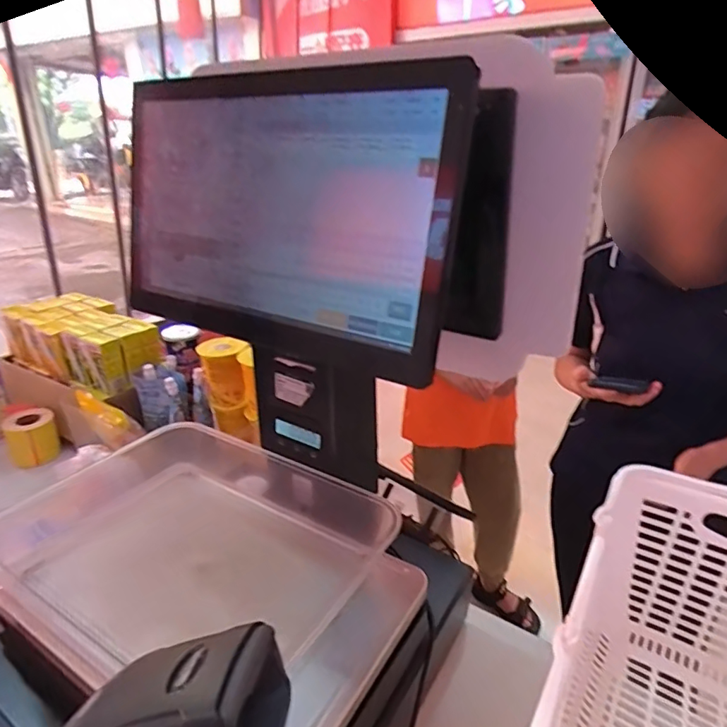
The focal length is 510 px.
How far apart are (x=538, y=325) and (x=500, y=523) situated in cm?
97.3

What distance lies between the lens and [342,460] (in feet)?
1.98

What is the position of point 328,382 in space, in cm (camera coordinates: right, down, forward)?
(-3.6, 1.9, 51.9)

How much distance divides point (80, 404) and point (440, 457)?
812 mm

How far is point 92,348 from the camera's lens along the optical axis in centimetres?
92.9

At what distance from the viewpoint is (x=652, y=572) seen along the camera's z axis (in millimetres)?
621

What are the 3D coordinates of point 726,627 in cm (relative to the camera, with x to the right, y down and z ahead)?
(42.3, 30.8, 59.2)

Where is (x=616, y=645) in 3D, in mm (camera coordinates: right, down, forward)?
(314, 350, 630)

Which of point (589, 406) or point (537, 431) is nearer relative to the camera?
point (589, 406)

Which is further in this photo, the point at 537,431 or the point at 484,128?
the point at 537,431

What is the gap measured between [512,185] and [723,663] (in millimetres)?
605

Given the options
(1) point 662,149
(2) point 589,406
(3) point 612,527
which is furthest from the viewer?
(2) point 589,406

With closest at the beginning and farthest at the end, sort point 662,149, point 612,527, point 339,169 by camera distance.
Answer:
point 339,169
point 612,527
point 662,149

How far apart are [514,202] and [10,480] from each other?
950 mm

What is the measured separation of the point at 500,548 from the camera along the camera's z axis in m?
1.39

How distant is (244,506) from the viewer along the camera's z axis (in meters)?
0.59

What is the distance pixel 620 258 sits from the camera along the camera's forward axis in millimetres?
844

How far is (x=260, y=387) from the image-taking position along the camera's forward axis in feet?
1.95

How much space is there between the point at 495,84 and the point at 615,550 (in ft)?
1.80

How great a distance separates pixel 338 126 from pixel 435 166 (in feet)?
0.34

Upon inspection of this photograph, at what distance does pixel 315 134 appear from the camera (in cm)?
42.6

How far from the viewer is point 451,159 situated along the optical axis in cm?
36.5

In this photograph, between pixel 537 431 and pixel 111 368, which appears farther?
pixel 537 431
